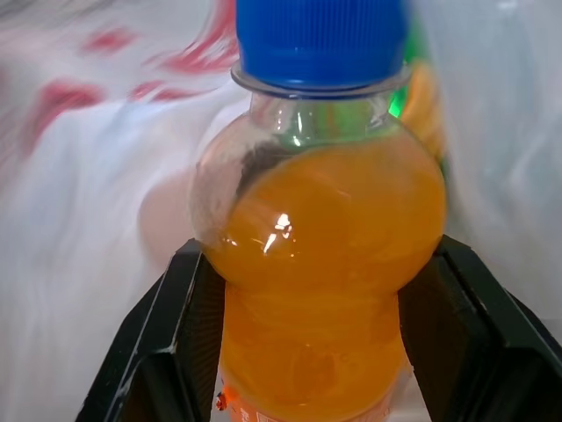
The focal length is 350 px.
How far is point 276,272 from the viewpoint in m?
0.069

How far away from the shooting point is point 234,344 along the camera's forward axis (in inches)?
3.48

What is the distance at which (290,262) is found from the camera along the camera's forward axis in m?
0.068

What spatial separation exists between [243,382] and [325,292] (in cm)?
4.4

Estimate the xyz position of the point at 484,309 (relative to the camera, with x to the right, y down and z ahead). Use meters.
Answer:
(0.038, 0.018, 0.063)

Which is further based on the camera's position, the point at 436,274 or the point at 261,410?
the point at 261,410

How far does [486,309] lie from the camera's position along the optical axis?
6.3cm

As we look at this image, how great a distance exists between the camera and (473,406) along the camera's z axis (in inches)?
2.48

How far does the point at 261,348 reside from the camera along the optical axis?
0.280 feet

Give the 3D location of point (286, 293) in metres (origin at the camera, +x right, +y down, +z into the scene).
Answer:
(0.002, 0.017, 0.071)

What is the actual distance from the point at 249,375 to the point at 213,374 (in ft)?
0.064

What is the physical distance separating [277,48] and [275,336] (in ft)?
0.200

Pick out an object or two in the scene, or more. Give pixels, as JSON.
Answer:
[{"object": "orange drink bottle", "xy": [320, 237]}]

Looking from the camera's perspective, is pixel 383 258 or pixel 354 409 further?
pixel 354 409

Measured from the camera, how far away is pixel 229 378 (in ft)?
0.323

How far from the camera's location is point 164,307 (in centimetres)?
6.5

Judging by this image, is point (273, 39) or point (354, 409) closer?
point (273, 39)

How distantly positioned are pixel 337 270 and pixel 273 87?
0.122ft
